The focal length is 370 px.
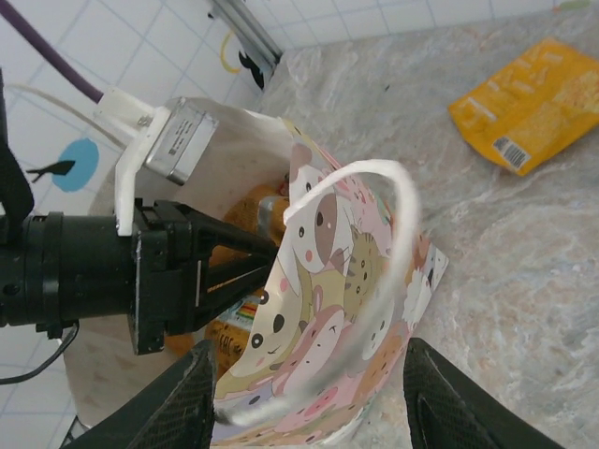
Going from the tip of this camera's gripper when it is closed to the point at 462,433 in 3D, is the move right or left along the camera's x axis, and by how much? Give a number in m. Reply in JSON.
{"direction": "right", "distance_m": 0.026}

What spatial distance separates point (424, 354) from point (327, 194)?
0.102 metres

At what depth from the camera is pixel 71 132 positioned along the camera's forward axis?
0.523m

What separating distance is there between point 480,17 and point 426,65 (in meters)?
0.095

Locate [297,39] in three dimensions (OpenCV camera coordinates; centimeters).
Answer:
(-1.1, -34.7, 68.3)

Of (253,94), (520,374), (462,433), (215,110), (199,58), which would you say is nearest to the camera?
(462,433)

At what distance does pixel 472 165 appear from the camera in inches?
15.74

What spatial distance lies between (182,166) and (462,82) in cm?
39.2

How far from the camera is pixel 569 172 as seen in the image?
0.342 metres

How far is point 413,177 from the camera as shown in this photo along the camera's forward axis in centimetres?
43.5

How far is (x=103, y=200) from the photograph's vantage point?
0.271m

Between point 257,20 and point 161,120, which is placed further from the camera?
point 257,20

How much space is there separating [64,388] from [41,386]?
3.4cm

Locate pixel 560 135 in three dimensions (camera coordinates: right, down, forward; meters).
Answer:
(0.242, -0.084, 0.340)

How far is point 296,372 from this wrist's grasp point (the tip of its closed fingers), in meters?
0.098

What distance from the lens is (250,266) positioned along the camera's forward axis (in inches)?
9.54

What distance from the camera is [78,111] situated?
20.57 inches

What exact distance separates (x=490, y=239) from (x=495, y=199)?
0.044 meters

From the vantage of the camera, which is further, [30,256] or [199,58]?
[199,58]

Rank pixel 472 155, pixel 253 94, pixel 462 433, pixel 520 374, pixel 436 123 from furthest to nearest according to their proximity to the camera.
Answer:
pixel 253 94, pixel 436 123, pixel 472 155, pixel 520 374, pixel 462 433

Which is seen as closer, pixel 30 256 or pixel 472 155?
pixel 30 256

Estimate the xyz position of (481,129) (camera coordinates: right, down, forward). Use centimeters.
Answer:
(19.6, -10.5, 39.9)

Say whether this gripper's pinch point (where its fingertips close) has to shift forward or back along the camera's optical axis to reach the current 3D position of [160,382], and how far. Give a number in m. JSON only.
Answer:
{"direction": "back", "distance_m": 0.025}

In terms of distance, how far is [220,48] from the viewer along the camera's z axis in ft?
2.209

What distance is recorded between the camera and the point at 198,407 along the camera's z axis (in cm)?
8.3

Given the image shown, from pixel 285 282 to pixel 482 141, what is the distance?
333 millimetres

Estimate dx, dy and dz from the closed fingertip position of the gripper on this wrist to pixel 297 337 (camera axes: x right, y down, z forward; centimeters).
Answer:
(-0.5, 1.7, 7.4)
